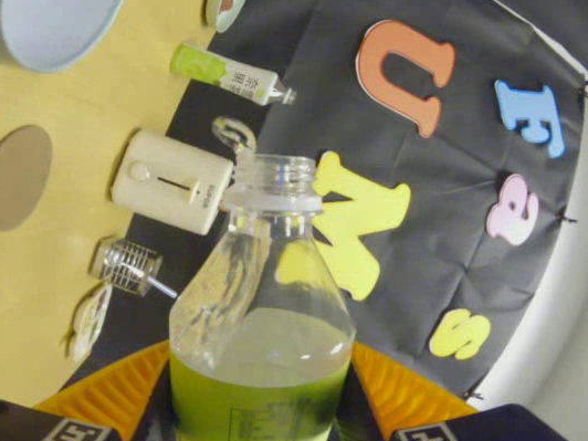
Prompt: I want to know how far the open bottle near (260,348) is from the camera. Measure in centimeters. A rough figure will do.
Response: Approx. 10 cm

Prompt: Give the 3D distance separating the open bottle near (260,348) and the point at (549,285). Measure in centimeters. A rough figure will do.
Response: Approx. 151 cm

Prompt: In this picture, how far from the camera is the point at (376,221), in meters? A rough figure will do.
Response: Approx. 0.90 m

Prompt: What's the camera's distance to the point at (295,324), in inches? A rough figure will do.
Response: Approx. 4 in

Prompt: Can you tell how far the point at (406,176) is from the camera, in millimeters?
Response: Approx. 893 mm

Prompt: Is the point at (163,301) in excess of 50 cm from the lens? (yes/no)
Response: Yes

